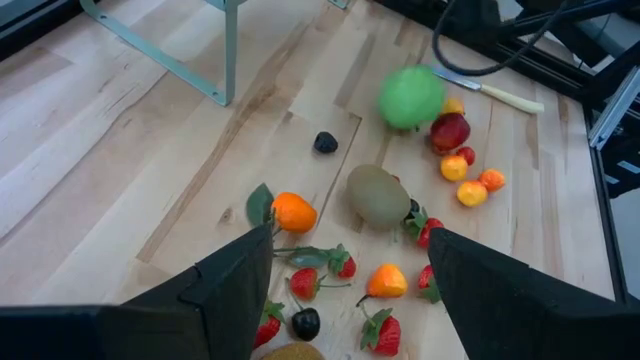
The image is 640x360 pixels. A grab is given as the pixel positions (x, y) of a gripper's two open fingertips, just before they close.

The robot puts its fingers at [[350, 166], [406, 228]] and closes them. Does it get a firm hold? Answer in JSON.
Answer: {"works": true}

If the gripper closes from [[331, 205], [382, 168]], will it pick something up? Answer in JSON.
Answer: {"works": true}

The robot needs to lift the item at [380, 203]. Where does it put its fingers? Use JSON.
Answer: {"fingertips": [[342, 175], [398, 231]]}

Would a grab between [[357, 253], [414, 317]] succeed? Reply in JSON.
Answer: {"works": true}

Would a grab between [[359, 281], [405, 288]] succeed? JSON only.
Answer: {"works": true}

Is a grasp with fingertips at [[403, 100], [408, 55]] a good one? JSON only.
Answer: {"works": false, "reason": "finger_hits_object"}

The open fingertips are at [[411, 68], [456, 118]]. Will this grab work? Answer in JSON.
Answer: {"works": false, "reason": "slips"}

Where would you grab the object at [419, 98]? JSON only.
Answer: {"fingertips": [[377, 88], [443, 111]]}

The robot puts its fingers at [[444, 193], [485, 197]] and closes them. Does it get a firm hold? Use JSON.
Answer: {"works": true}

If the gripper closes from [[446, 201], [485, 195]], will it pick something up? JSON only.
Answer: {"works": true}

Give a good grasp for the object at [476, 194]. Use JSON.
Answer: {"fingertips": [[469, 224], [470, 175]]}

